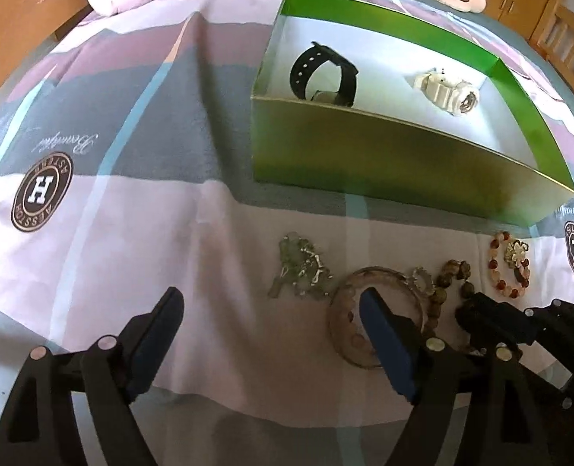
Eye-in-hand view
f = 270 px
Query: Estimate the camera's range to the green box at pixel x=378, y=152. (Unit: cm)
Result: 13
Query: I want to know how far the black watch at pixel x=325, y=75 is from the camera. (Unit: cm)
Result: 23
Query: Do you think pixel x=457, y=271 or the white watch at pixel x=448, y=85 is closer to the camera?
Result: pixel x=457, y=271
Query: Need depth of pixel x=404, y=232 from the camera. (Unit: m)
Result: 0.17
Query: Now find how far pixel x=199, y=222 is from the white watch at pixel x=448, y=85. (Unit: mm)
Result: 272
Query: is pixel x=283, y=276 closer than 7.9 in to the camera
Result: yes
